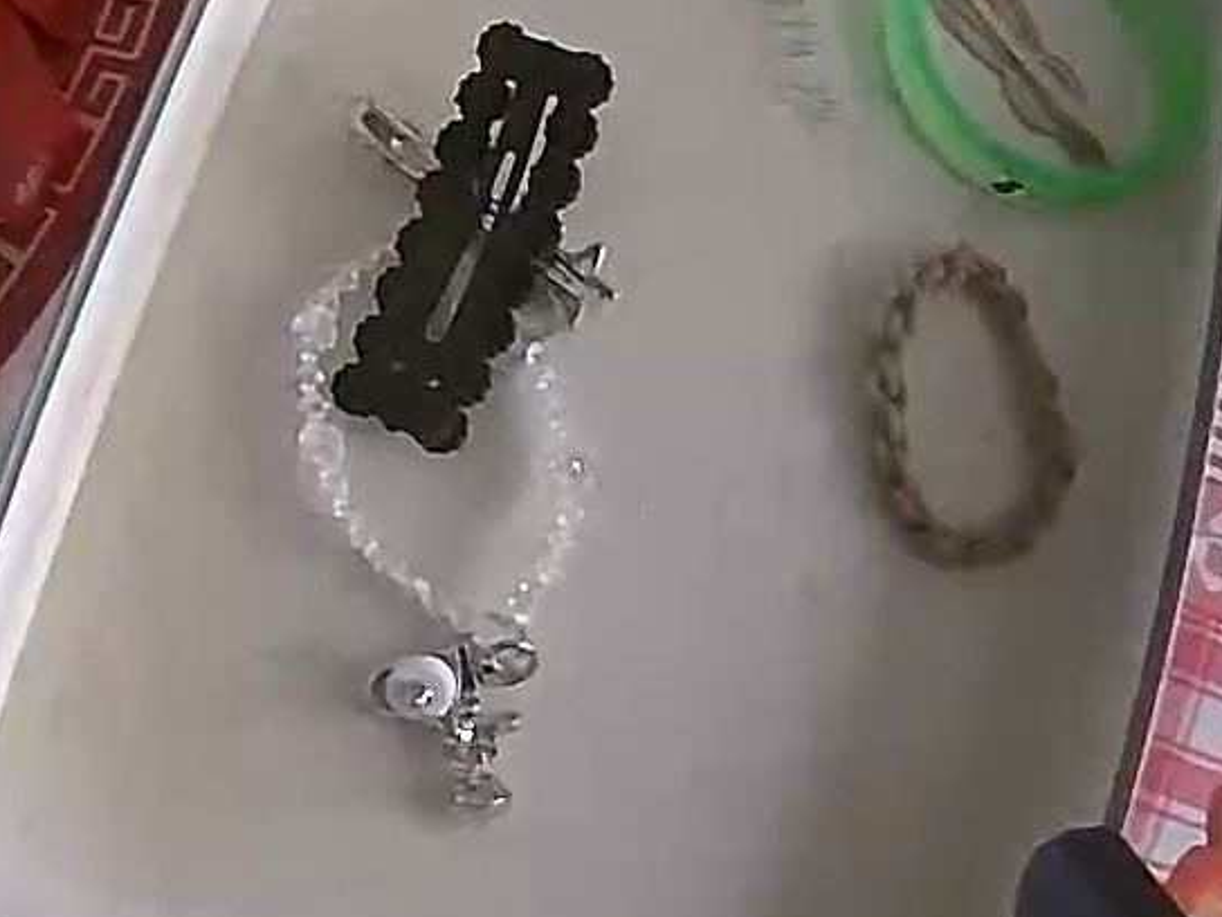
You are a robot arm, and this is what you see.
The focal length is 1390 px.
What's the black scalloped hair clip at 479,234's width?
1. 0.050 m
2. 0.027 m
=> 2
